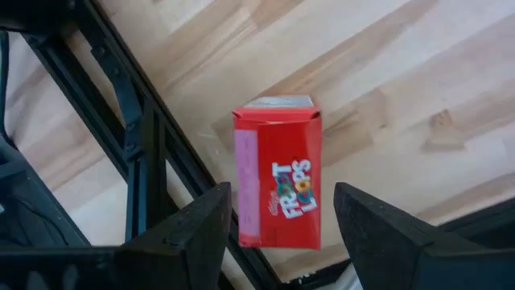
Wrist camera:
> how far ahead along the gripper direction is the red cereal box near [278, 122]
1.7 cm
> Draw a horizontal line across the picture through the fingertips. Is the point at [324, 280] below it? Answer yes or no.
yes
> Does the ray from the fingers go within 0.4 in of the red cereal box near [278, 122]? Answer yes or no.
no
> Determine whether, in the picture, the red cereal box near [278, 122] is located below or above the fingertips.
above
